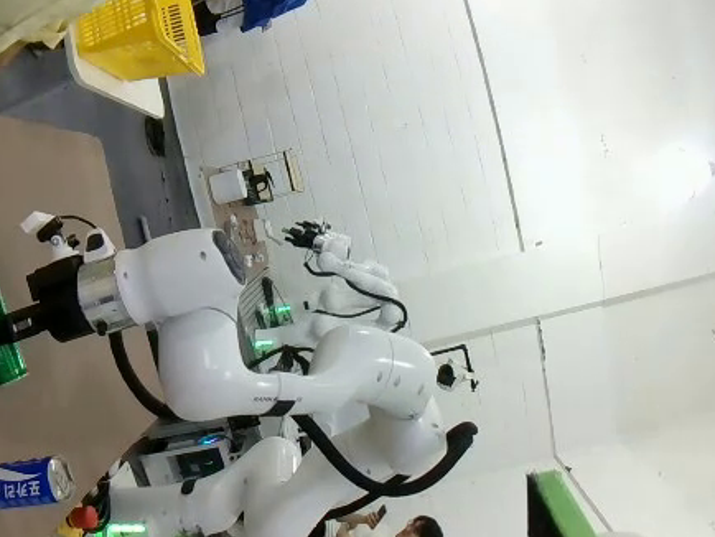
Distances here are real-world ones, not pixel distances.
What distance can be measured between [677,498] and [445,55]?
11.787 ft

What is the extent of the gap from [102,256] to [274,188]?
2.265m

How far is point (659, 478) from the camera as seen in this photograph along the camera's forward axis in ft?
12.481

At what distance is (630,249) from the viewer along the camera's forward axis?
4332 millimetres

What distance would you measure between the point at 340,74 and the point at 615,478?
11.980ft

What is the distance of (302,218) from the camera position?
14.631 feet

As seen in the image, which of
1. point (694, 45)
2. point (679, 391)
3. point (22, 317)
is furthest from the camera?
point (679, 391)

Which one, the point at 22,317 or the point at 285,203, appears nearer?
the point at 22,317

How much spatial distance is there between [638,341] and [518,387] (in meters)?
1.064

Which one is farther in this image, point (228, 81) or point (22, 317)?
point (228, 81)

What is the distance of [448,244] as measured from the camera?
4418 millimetres

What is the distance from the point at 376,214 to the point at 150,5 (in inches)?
134.48

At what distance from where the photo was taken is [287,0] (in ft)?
10.103

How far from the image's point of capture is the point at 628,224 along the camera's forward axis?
14.130 ft

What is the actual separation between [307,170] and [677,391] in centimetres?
352.6

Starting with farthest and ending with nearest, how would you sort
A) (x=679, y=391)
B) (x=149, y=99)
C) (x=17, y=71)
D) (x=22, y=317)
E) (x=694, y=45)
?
(x=679, y=391), (x=694, y=45), (x=17, y=71), (x=149, y=99), (x=22, y=317)

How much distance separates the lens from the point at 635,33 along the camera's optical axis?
4110mm

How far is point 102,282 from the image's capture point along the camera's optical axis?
60.7cm

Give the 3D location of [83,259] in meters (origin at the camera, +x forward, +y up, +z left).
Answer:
(0.635, 0.014, 0.313)

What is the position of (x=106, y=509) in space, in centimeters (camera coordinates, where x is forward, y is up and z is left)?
(99.1, -44.9, 47.4)

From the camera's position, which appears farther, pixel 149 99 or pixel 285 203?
pixel 285 203

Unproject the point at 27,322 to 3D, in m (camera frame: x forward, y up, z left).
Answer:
(0.607, -0.056, 0.376)

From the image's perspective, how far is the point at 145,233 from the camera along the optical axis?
3.456 m
